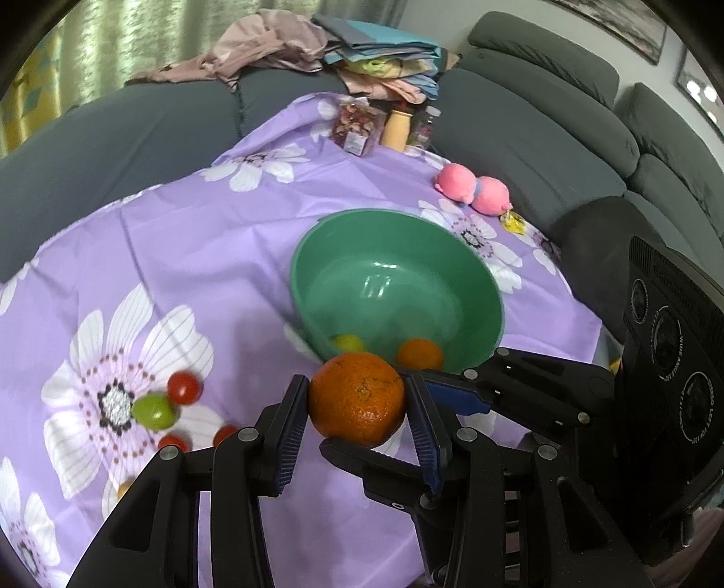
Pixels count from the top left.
The surface at (399, 148) lies at a distance from the surface at (547, 144) of about 0.423m.
The distance between the lens and the surface at (488, 180) is 0.527m.
Between the surface at (404, 538) and the surface at (573, 305), the greater distance from the camera belongs to the surface at (573, 305).
As far as I can tell, the surface at (269, 122) is 0.466m from the camera.
Comparing the surface at (399, 148) and the surface at (579, 269), the smaller distance from the camera belongs to the surface at (579, 269).
